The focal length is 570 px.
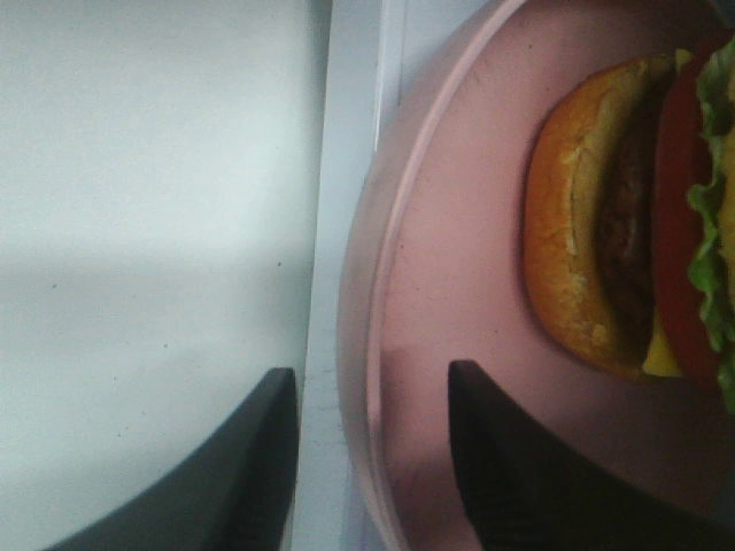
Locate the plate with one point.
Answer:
(459,231)

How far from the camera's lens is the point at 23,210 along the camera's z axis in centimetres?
15.6

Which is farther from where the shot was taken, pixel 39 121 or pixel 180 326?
pixel 180 326

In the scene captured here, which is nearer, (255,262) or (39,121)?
(39,121)

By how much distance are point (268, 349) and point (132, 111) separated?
0.089 metres

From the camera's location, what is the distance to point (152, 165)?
0.174m

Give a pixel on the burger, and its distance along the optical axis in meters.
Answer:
[621, 219], 0.170 meters

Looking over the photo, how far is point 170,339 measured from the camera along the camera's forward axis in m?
0.183

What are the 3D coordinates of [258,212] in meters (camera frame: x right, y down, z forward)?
(-0.037, -0.014, 0.196)

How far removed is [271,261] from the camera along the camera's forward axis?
0.200m

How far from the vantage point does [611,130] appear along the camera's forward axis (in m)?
0.173

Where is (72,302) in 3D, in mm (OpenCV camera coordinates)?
(-84, 14, 166)

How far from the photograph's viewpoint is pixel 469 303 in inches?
7.02

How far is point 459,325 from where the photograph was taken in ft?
0.579

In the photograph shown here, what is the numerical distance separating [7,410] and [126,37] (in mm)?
109

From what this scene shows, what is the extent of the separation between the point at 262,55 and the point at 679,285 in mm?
143

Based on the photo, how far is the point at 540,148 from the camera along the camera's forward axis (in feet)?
0.592

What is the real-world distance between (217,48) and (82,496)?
142 mm
